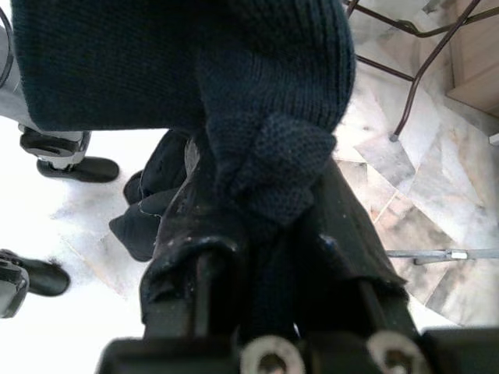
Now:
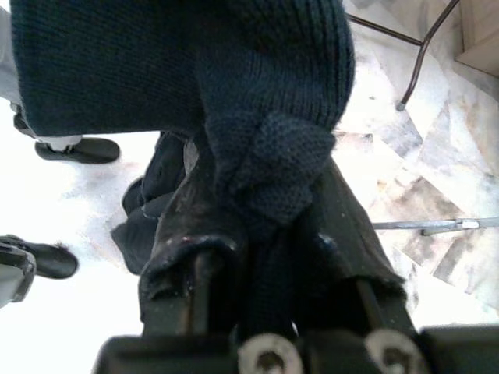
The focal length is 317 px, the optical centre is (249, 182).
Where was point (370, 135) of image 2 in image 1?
[364, 164]
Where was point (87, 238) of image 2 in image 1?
[81, 255]
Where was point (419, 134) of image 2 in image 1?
[412, 165]
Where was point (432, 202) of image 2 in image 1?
[424, 231]
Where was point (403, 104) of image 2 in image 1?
[396, 135]
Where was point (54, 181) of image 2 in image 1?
[53, 198]
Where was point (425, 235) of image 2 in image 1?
[417, 265]
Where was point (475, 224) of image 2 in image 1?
[464, 255]
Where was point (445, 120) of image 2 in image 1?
[437, 152]
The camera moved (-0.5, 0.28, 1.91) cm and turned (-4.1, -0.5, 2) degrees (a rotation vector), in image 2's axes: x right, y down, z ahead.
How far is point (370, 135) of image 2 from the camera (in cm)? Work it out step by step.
Same point in image 1: (364, 164)
Lens distortion: small
Corrected for the turn = (364, 164) rotated by (4.1, 0.5, -2) degrees = (367, 137)
Disparity in x = 367 - 370 = -3 px, too small to triangulate
Estimated depth ≈ 108.2 cm
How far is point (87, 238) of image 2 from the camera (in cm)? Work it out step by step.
Same point in image 1: (81, 255)
Lens distortion: small
Corrected for the turn = (81, 255) rotated by (4.1, 0.5, -2) degrees = (89, 237)
Disparity in x = 89 - 87 = 2 px, too small to triangulate
Estimated depth ≈ 75.5 cm
